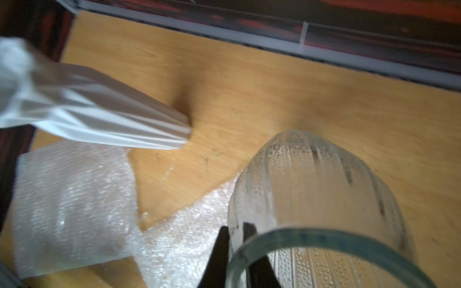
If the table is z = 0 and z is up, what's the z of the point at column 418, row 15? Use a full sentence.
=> Relative to the table, the height of the point at column 418, row 15 is 8.2 centimetres.
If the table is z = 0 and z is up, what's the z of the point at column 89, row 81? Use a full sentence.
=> Measured up from the table, the point at column 89, row 81 is at 19.8 centimetres.
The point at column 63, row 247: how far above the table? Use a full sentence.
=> Measured up from the table, the point at column 63, row 247 is at 0.0 centimetres.
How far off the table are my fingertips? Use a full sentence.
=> The fingertips are 22.0 centimetres off the table.
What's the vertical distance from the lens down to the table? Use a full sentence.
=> The lens's height over the table is 31.8 centimetres.
